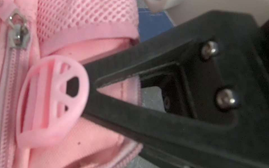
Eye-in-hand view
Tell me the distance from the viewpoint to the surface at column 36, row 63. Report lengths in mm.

74 mm

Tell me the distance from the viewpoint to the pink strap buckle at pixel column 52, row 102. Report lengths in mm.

68 mm

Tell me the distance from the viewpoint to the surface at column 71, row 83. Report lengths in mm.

73 mm

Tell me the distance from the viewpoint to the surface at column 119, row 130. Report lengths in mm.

76 mm

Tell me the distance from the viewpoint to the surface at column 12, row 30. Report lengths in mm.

78 mm

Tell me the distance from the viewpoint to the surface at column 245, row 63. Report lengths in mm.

85 mm

